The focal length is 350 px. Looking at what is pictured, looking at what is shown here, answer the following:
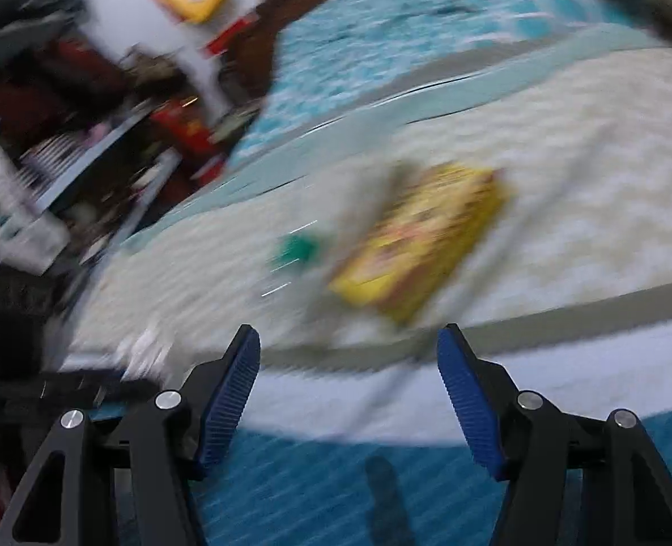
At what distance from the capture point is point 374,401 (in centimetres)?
16.9

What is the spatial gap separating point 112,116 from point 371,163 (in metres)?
1.888

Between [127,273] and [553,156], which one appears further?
[127,273]

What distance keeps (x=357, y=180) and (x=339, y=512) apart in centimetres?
29.2

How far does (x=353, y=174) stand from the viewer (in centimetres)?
35.7

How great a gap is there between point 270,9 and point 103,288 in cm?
190.7

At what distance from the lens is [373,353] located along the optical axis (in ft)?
0.629

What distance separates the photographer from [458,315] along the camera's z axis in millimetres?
175

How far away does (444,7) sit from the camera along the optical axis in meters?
0.770

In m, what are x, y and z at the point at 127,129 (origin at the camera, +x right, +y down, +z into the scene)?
(-1.148, -0.757, 1.549)

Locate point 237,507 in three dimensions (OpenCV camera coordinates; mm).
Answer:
(-59, 139, 167)

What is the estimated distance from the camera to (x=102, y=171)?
1432 millimetres

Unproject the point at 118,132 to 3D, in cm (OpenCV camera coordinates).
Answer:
(-116.0, -71.5, 147.7)

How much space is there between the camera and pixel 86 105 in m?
1.335

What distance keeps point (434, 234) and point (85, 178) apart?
1.748 m

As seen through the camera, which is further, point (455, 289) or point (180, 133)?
point (180, 133)

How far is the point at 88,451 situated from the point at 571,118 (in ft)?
1.079

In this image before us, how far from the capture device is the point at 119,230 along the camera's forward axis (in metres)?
1.270

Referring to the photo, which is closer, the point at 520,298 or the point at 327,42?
the point at 520,298

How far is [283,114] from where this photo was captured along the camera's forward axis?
31.32 inches

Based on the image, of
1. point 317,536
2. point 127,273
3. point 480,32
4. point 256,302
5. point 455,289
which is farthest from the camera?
point 127,273

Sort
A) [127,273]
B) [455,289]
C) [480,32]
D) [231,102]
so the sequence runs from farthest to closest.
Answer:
1. [231,102]
2. [127,273]
3. [480,32]
4. [455,289]

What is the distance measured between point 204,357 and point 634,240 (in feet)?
1.063
